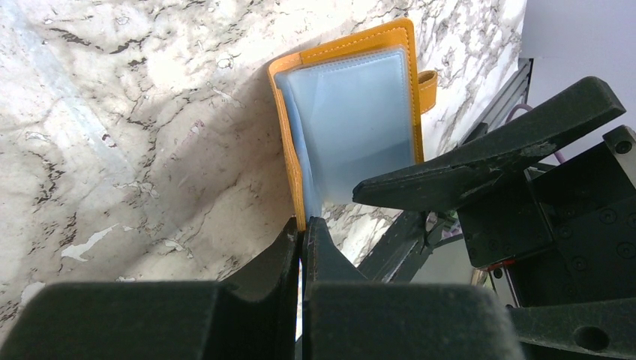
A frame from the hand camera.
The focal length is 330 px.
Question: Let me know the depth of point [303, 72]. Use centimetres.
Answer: 15.5cm.

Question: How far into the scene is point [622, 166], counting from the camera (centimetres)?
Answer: 14.1cm.

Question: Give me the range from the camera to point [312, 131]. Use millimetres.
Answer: 172mm.

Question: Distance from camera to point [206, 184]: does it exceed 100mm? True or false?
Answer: True.

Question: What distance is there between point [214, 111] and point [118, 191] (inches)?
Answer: 2.1in.

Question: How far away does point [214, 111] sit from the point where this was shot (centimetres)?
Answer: 15.4cm.

